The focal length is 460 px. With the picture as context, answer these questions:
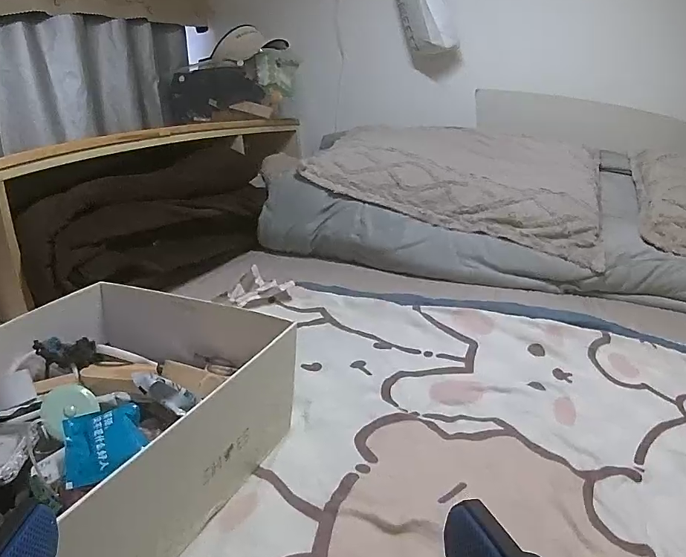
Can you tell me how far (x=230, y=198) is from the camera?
0.943m

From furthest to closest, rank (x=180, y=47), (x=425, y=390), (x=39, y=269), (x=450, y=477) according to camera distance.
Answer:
(x=180, y=47) → (x=39, y=269) → (x=425, y=390) → (x=450, y=477)

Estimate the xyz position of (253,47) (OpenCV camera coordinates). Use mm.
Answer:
(-216, -667, 1178)

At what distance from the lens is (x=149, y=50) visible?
1.179 metres

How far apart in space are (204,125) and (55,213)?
1.622 feet

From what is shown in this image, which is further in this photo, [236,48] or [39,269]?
[236,48]

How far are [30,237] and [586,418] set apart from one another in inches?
30.51

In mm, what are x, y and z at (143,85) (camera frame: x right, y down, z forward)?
(-547, -600, 1186)

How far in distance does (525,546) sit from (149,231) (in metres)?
0.708

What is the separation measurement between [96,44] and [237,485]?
3.907 feet

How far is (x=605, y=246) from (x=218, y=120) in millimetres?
1059

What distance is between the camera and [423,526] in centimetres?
30.2

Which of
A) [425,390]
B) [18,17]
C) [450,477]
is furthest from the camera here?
[18,17]

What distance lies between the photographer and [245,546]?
10.98 inches

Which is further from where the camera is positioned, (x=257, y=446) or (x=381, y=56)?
(x=381, y=56)

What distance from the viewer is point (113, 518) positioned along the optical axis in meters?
0.201

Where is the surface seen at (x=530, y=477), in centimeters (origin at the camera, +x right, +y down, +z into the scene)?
(17.0, 16.0, 34.9)

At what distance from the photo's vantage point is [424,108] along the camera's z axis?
1.290 meters

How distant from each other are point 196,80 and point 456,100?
2.466ft

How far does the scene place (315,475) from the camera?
1.185 ft

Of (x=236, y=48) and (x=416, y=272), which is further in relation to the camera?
(x=236, y=48)

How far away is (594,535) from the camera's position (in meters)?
0.276

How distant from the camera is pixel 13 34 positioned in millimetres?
766
